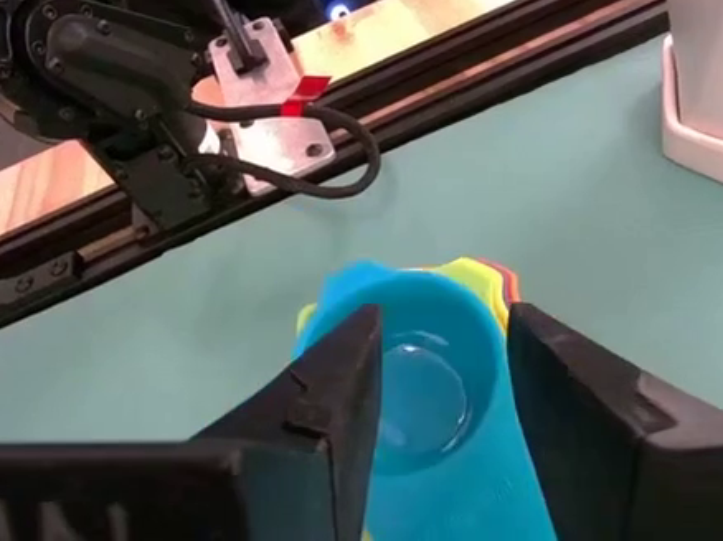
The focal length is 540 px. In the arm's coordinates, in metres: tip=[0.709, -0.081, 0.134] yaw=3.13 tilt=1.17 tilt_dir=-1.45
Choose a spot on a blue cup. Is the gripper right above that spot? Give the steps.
Blue cup: at (454, 490)
Where the gripper would land: (488, 413)
Offset right in the image ≈ -0.011 m
Offset up in the image ≈ -0.013 m
Image right, in the arm's axes = (cos(yaw), sin(yaw)) = (cos(3.13), sin(3.13)) = (-1.000, 0.012)
Image up, in the arm's axes = (-sin(yaw), cos(yaw)) = (-0.012, -1.000)
Move = offset right · image right + offset up · image up = -0.011 · (-1.000, 0.012) + (-0.013) · (-0.012, -1.000) = (0.011, 0.013) m
New position = tip + move = (0.709, -0.081) + (0.011, 0.013) = (0.720, -0.068) m
Distance to move = √(0.011² + 0.013²) = 0.017 m
Lined up (within 0.02 m)? 0.017 < 0.02, so yes
